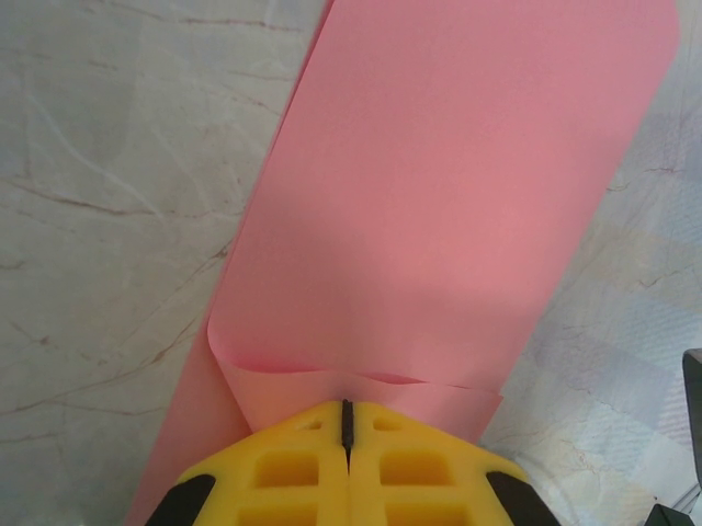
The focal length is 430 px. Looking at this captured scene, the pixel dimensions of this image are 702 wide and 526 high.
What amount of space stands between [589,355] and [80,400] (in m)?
0.17

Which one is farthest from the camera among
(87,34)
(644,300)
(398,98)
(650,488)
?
(650,488)

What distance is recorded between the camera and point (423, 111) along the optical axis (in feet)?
0.26

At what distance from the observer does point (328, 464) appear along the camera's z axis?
66 millimetres

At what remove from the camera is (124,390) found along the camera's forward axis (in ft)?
0.21

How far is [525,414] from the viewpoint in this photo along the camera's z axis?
153mm

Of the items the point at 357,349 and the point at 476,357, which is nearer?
the point at 357,349

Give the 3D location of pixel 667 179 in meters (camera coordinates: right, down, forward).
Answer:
(0.121, -0.032, 0.160)

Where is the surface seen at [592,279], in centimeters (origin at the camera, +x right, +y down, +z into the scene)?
(8.7, 0.5, 14.9)

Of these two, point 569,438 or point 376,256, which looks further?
point 569,438

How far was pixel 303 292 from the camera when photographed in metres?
0.08

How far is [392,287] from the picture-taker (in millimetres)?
90

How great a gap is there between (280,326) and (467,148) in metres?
0.05

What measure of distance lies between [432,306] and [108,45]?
7.8 centimetres

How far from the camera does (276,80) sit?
0.06m

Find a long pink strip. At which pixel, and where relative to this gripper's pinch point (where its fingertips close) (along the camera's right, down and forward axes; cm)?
[439,197], offset (1.9, -4.9, -0.3)

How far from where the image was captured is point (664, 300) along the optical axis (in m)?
0.21

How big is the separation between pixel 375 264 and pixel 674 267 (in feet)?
0.61
